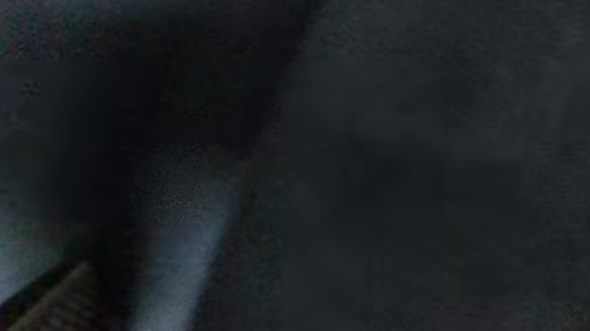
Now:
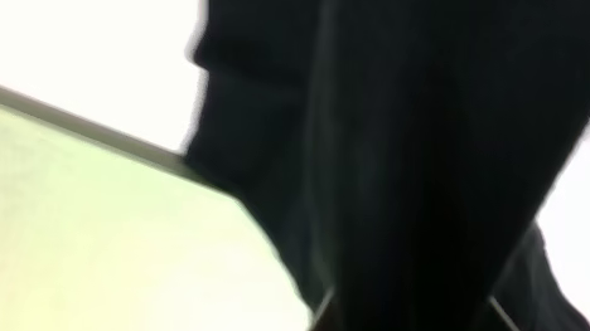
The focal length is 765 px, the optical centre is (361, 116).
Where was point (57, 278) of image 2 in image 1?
out of view
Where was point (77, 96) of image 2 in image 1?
out of view
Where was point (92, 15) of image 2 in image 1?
out of view
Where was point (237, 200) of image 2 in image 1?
out of view
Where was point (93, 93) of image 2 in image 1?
out of view
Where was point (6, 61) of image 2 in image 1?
out of view
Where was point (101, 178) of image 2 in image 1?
out of view
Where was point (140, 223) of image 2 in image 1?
out of view
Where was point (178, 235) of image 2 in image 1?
out of view
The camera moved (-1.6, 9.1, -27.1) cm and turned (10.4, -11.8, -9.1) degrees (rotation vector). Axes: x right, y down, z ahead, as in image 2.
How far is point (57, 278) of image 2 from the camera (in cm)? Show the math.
In image 1: out of view, so can't triangulate
Estimated depth ≈ 47.9 cm
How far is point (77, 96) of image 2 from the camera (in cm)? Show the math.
In image 1: out of view, so can't triangulate
Estimated depth ≈ 45.1 cm
